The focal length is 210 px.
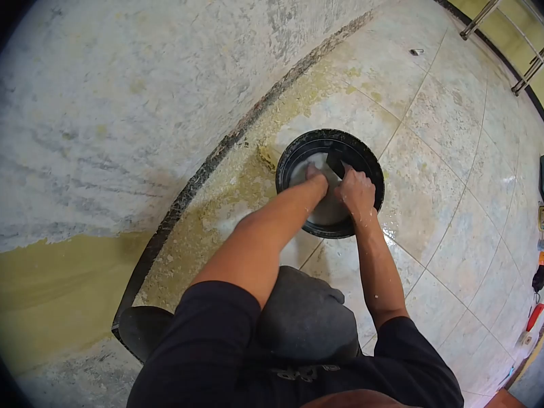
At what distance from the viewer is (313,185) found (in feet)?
1.31

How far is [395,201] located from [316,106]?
433 millimetres

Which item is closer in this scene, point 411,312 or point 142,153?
point 142,153

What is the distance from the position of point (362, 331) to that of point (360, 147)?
0.61 metres

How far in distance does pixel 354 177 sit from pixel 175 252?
642mm

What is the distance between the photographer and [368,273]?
36.7 cm

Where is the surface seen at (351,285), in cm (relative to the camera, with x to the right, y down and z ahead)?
(26.0, 26.8, 61.5)

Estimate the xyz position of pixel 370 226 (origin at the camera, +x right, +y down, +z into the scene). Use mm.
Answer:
(188, 44, 366)

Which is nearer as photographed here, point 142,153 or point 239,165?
point 142,153

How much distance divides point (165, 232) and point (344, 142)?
2.062ft

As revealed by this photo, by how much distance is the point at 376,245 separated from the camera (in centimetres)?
35.9

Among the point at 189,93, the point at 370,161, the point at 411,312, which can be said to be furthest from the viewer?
the point at 411,312

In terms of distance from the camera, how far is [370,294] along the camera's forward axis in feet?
1.19

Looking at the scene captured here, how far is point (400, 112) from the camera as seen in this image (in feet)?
2.08

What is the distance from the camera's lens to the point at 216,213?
68.6 centimetres

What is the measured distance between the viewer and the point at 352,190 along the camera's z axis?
1.287 feet

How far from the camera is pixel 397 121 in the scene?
0.64 m

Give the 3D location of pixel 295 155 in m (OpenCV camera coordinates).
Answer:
(0.054, -0.113, 0.478)

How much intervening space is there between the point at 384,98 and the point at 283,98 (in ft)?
1.30

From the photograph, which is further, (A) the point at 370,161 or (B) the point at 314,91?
(B) the point at 314,91

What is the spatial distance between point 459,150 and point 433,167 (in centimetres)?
19.7

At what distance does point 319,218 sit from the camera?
1.735ft

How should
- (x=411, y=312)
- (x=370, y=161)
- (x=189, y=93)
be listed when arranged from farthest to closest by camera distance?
(x=411, y=312)
(x=370, y=161)
(x=189, y=93)
